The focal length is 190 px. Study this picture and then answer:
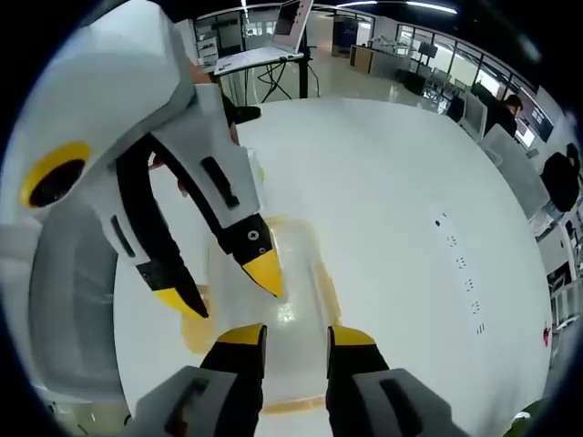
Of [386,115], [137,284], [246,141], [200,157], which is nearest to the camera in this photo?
[200,157]

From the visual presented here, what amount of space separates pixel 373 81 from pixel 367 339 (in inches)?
171.58

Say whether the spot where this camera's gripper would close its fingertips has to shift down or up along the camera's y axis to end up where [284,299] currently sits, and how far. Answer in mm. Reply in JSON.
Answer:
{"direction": "down", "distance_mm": 24}

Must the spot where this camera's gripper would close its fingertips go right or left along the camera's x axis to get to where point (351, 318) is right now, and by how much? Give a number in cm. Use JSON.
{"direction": "right", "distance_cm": 5.9}

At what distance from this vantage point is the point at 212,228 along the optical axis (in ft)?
0.296

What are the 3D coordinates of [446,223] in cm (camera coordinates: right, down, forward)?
(28.3, -1.8, 27.0)

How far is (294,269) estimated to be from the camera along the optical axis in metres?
0.240

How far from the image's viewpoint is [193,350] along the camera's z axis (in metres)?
0.187

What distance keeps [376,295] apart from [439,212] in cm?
21.4

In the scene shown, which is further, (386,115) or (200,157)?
(386,115)

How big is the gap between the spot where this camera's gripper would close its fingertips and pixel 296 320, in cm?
9.5

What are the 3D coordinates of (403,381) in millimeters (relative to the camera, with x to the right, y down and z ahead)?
(41, 55, 47)

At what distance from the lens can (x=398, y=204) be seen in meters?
0.289

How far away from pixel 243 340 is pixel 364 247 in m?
0.215

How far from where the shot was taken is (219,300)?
0.724 feet

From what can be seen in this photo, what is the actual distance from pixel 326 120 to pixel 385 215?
0.297m

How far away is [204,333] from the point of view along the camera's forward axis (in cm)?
19.9

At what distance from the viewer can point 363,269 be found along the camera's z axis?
23.8cm

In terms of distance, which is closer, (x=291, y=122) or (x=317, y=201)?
(x=317, y=201)

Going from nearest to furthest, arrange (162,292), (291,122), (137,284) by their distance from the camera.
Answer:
(162,292) < (137,284) < (291,122)

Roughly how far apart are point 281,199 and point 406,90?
4.510 metres

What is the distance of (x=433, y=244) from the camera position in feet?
0.825

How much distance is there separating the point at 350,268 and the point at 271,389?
0.182 m

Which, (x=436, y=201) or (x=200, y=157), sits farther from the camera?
(x=436, y=201)

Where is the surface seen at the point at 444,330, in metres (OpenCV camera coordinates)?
(0.217, 0.139, 0.186)

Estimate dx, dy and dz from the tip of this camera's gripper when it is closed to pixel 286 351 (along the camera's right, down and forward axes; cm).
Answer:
(-1.9, 8.1, 6.4)

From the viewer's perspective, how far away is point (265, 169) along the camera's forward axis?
32.8 centimetres
